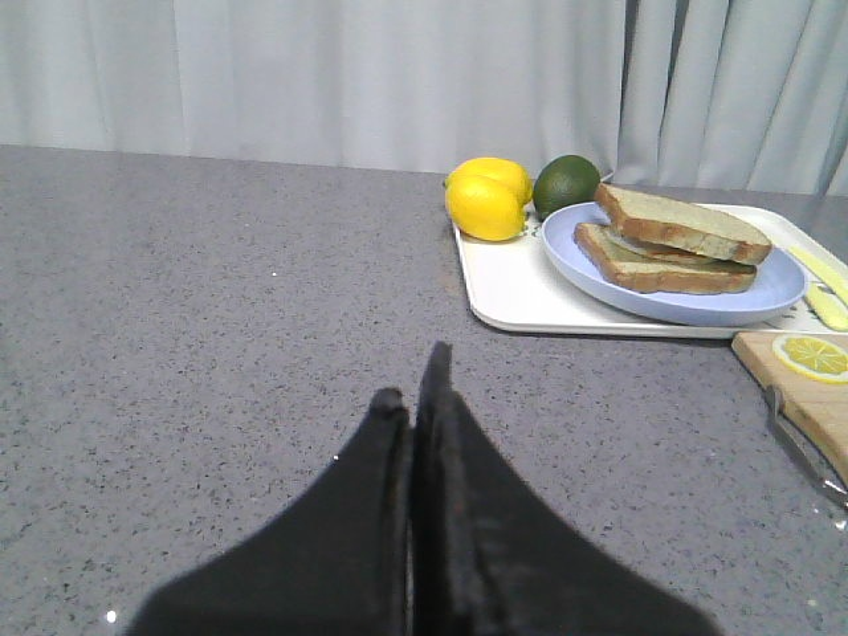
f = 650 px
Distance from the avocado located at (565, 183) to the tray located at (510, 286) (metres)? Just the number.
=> 0.156
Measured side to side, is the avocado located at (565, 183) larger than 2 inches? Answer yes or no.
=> Yes
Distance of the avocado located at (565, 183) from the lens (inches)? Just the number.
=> 26.2
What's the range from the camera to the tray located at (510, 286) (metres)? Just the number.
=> 0.573
